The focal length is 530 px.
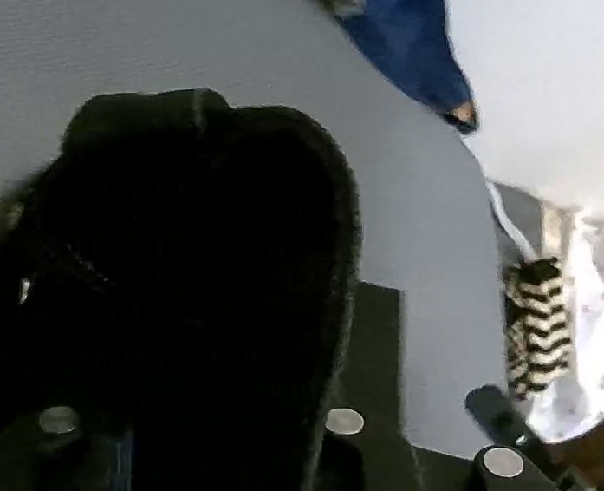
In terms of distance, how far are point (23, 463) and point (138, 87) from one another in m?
0.275

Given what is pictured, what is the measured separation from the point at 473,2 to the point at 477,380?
505 mm

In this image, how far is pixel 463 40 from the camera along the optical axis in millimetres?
727

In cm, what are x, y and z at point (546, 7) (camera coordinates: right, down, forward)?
(36.9, -32.1, 65.9)

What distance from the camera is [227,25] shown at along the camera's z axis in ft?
1.285

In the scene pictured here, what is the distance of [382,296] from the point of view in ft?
1.608

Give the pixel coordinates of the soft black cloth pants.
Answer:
(170, 285)

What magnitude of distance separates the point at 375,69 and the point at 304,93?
0.623 ft

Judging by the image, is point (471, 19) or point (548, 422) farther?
point (548, 422)

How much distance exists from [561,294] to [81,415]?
118.9cm

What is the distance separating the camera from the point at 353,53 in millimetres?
572

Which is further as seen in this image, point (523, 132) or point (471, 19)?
point (523, 132)

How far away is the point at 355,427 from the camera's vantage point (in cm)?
8.8

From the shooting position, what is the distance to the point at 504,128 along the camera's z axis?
3.092 ft

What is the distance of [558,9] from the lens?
661mm

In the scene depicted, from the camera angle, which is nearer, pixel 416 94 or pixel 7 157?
pixel 7 157

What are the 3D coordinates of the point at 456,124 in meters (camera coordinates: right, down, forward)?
(0.249, -0.182, 0.807)

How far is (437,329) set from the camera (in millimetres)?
595
